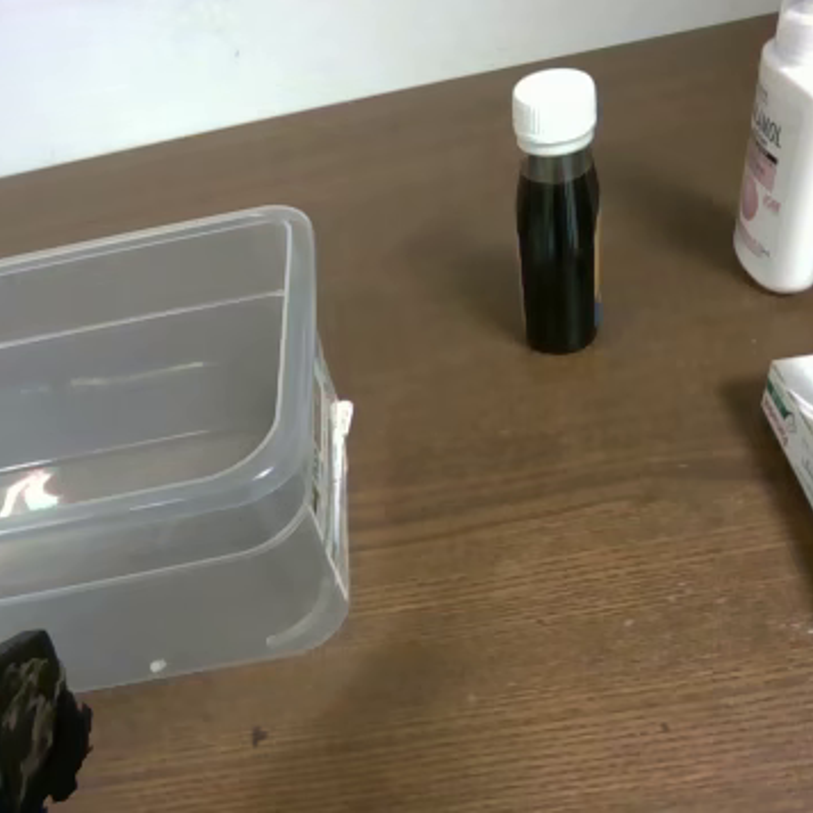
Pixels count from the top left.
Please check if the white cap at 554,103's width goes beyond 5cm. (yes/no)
No
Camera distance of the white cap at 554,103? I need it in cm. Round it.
It's 27cm away.
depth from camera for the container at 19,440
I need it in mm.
Approximately 325mm.
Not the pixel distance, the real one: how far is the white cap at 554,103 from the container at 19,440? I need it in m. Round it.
I'd say 0.26m.
